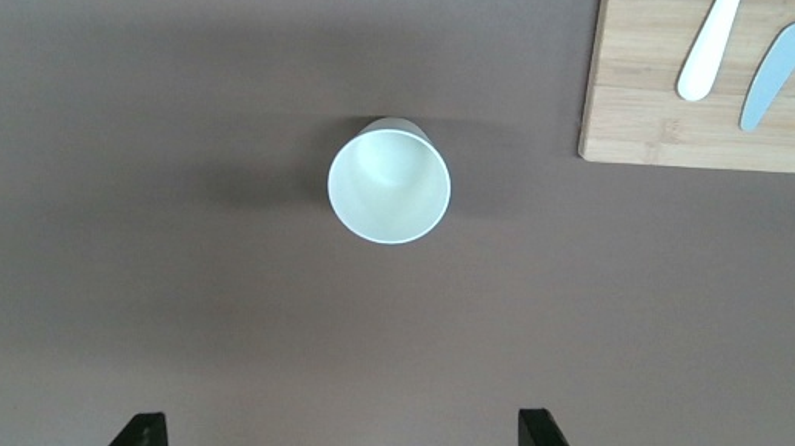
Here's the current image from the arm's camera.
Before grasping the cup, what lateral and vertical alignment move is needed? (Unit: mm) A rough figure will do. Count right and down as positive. +20, -45
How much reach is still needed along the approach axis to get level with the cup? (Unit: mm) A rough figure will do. 284
